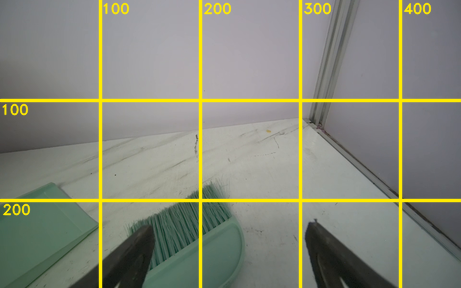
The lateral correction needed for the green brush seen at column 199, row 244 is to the left.
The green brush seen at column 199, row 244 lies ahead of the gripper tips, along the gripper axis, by 5.6 cm.
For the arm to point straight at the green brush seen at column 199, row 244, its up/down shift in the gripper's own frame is 10.1 cm down.
